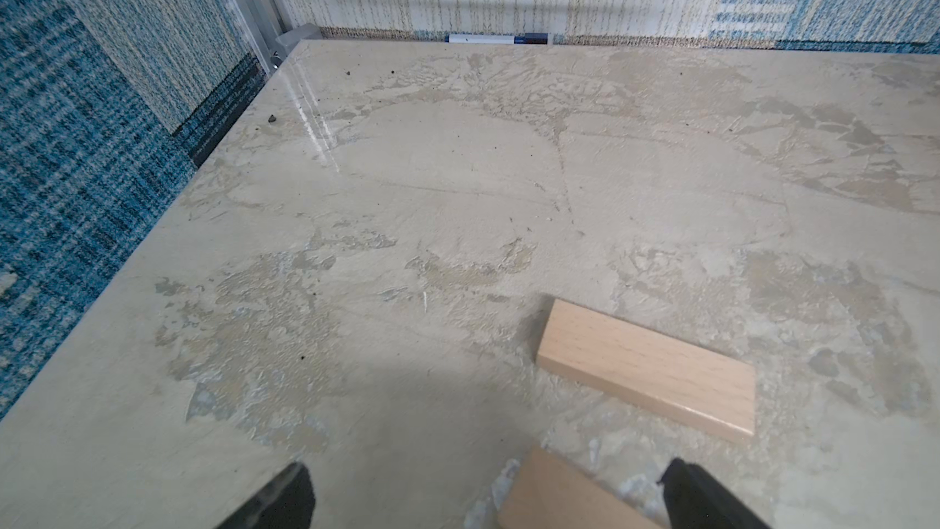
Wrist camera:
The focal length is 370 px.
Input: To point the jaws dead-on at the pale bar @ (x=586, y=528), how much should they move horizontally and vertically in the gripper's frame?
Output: Go 3.1 centimetres to the right and 5.0 centimetres down.
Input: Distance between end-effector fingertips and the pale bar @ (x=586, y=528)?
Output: It's 6.1 centimetres.
